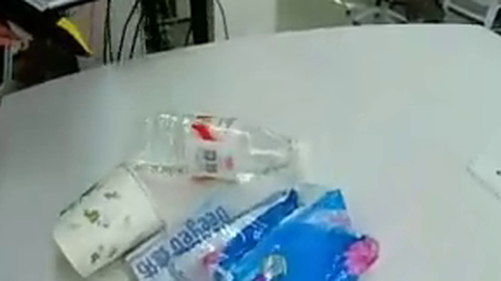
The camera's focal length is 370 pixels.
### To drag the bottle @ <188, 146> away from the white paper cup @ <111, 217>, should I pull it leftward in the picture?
no

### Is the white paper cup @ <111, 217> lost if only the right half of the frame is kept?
yes

